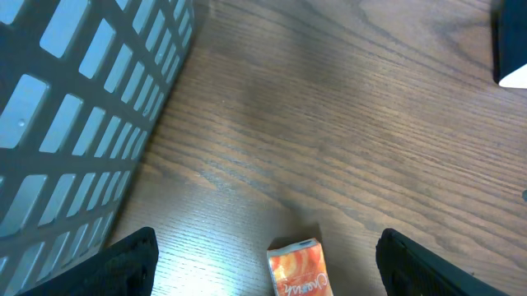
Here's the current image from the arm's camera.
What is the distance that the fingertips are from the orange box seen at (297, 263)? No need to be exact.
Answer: about 17 cm
